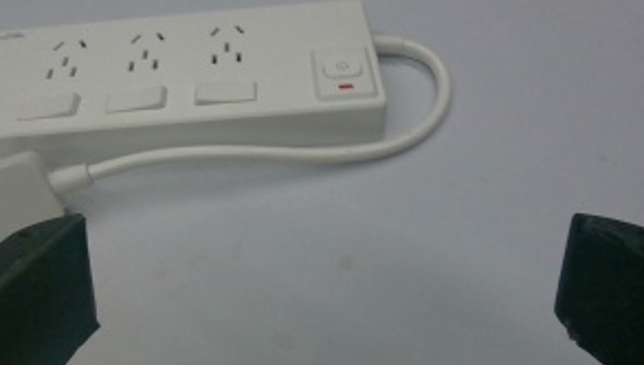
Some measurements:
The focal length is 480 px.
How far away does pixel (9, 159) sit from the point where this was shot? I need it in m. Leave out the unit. 0.194
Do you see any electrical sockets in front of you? Yes, there are sockets.
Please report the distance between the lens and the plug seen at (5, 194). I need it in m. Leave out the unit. 0.193
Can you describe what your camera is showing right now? A white power strip with its white cord lies on a pale surface, with two dark gripper fingers at the lower corners of the view.
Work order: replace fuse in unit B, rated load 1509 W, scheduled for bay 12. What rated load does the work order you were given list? 1509 W
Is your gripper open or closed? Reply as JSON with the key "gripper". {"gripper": "open"}
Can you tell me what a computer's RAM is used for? RAM temporarily holds the data and programs a computer is currently using.
